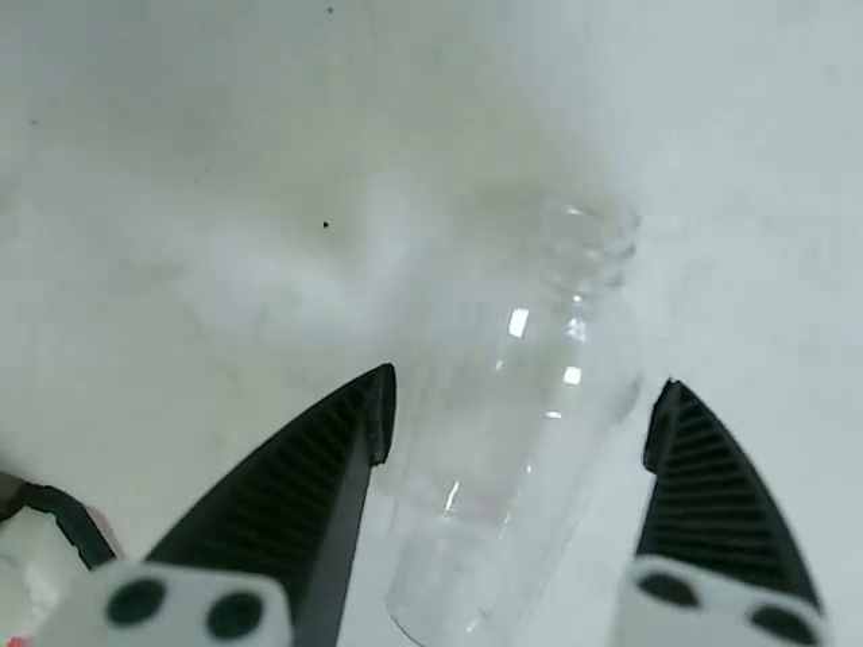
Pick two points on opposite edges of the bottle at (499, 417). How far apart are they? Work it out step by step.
True span ≈ 5.3 cm
Edges: (422, 401), (603, 439)
Span in the image = √((603 − 422)² + (439 − 401)²) = 185 px
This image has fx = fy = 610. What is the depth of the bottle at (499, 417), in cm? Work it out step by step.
Depth = focal length × true span / span in the image = 610 × 5.3 / 185 = 17.5 cm
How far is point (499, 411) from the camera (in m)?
0.173
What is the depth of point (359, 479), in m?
0.116
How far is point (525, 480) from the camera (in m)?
0.179
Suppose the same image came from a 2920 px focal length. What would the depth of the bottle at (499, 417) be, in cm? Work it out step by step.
Depth = focal length × true span / span in the image = 2920 × 5.3 / 185 = 83.7 cm
